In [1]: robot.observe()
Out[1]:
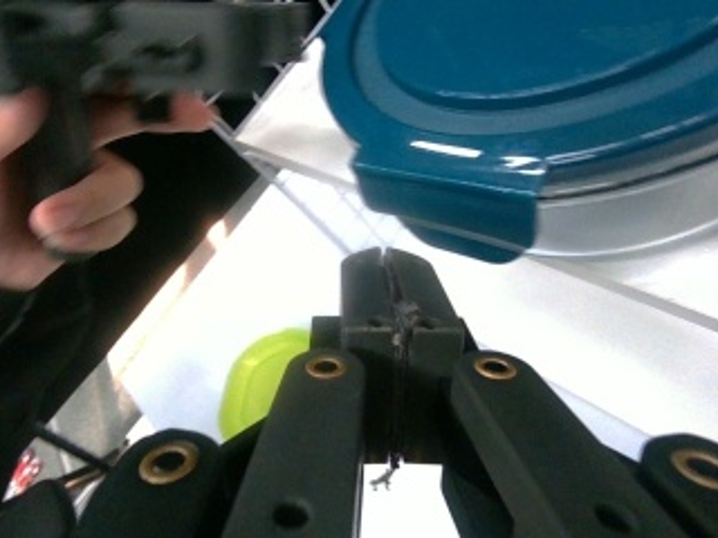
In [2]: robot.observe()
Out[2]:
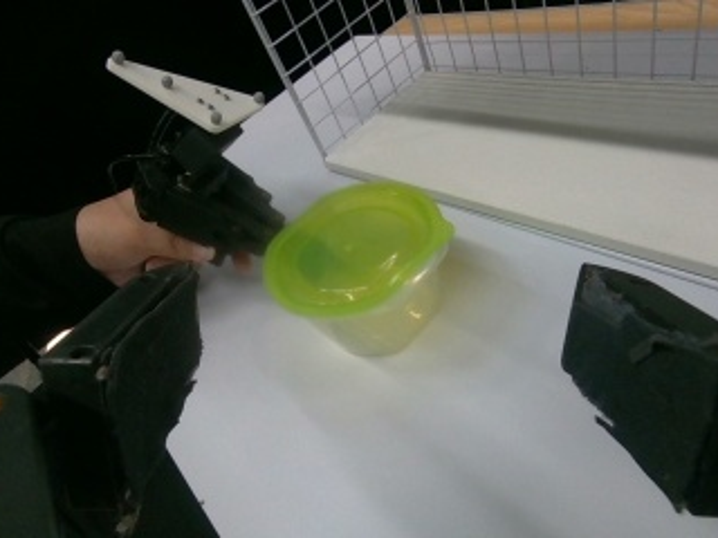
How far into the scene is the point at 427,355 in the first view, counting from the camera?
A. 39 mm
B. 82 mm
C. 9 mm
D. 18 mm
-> B
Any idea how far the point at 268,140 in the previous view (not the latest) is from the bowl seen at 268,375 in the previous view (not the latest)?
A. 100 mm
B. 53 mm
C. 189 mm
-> C
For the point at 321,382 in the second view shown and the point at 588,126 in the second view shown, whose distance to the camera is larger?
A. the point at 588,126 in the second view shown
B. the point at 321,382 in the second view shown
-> A
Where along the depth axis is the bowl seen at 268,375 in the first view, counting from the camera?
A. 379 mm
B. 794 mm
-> A
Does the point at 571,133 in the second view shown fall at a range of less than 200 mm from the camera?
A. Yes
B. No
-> B
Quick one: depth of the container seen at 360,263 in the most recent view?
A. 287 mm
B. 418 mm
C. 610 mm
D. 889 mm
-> A
